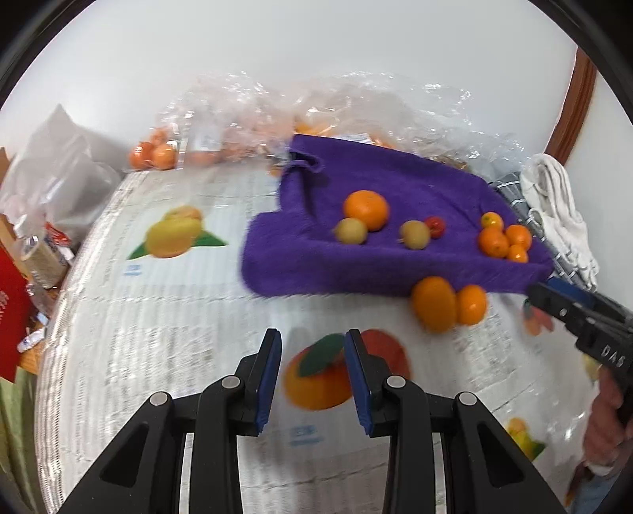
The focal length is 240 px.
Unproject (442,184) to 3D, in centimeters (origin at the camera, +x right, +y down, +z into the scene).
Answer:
(19.5, -13.7, 31.5)

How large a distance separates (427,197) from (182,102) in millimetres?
343

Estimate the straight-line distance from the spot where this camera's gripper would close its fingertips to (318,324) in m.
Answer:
0.027

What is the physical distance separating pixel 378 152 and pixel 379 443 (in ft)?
1.051

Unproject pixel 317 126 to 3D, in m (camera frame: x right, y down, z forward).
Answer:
(0.004, -0.199, 0.286)

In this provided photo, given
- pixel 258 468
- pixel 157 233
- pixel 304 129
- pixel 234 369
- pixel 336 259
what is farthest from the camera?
pixel 304 129

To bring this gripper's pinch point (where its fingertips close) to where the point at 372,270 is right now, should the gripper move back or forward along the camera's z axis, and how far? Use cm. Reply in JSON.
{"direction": "forward", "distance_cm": 3.1}

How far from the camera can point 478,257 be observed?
172mm

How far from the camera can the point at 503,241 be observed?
0.215 meters

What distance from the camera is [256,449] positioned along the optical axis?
4.00 inches

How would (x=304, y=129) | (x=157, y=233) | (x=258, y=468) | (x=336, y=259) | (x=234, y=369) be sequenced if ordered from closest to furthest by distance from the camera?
(x=258, y=468), (x=234, y=369), (x=336, y=259), (x=157, y=233), (x=304, y=129)

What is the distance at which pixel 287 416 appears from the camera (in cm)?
11.6

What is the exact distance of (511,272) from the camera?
0.607ft

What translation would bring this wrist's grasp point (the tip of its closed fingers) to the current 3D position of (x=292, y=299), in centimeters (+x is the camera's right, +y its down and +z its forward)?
(-1.4, -1.8, 3.5)

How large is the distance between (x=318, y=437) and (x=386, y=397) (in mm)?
64

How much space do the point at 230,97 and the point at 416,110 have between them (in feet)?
0.965

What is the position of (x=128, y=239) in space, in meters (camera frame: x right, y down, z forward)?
(-0.169, -0.032, 0.174)

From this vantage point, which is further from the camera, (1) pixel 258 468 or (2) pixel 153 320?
(2) pixel 153 320

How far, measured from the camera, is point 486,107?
32.7 cm

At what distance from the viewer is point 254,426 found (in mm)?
64

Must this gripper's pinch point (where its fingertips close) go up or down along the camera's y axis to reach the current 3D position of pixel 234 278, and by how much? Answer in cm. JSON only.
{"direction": "up", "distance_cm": 3.2}

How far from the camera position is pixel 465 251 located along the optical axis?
0.230 meters

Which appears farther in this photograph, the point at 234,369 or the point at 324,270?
the point at 324,270

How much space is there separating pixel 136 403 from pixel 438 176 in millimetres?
425

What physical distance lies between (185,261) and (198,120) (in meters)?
0.186

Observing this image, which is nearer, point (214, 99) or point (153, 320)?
point (153, 320)

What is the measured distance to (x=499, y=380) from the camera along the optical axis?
14.2 cm
